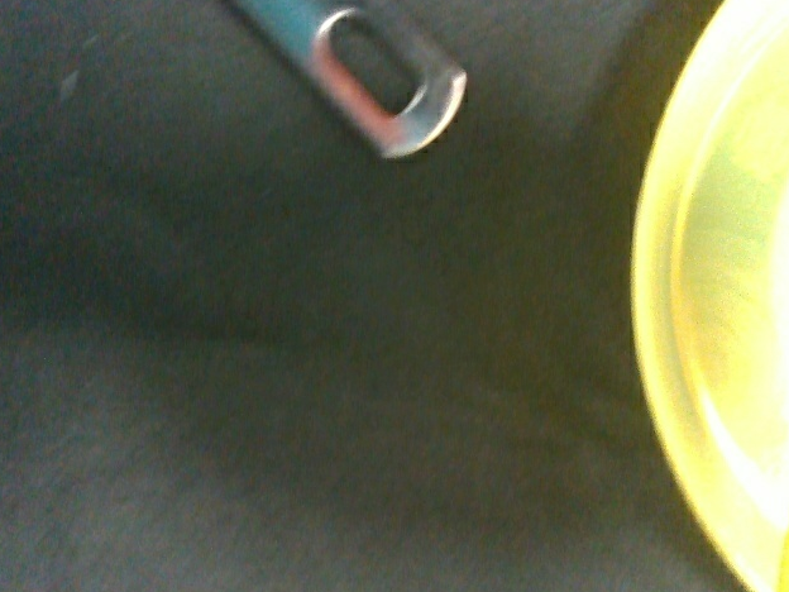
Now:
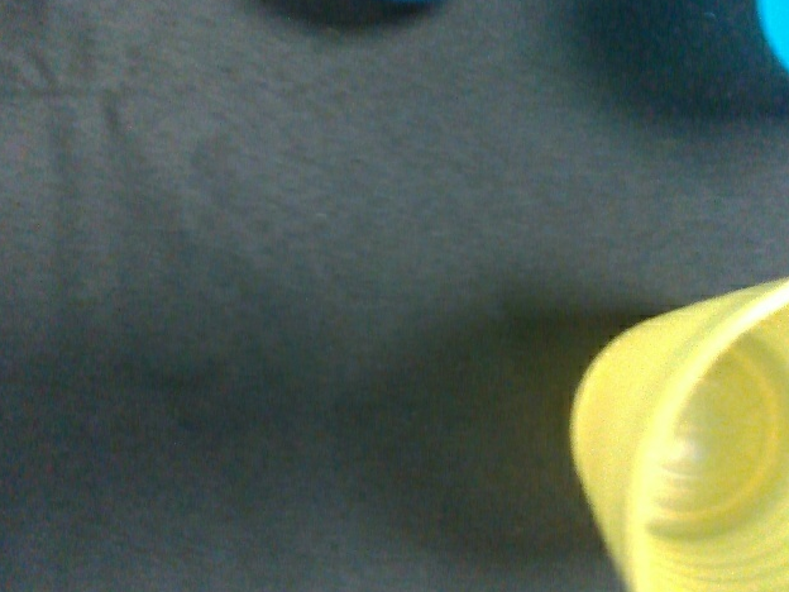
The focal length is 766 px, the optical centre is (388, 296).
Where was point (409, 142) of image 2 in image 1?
out of view
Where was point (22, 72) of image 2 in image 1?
out of view
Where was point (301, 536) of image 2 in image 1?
out of view
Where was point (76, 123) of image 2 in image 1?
out of view
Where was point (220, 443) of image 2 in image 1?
out of view
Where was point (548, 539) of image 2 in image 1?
out of view
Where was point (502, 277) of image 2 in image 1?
out of view
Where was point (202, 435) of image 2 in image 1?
out of view
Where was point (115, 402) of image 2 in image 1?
out of view
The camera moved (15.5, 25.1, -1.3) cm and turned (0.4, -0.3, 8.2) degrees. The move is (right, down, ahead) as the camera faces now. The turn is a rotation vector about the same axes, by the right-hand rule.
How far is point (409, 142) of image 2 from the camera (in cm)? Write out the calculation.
Match in image 1: out of view, so can't triangulate
Depth ≈ 19.3 cm
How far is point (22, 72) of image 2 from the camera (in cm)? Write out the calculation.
Match in image 1: out of view, so can't triangulate
Depth ≈ 19.5 cm
